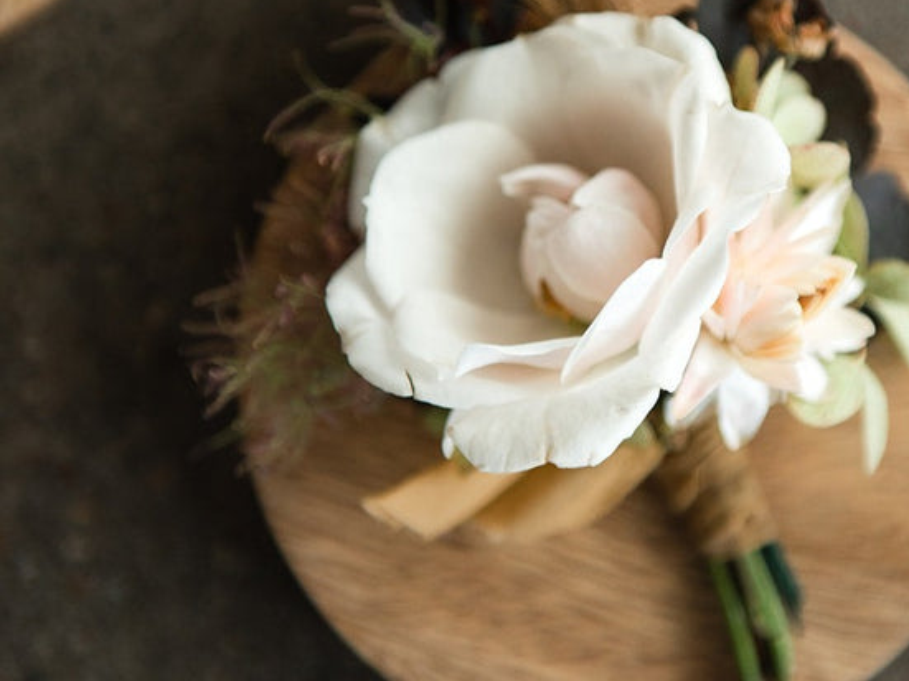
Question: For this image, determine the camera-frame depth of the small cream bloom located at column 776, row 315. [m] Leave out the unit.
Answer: 0.220

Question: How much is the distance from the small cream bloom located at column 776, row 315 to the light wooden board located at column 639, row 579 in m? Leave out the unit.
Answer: 0.082

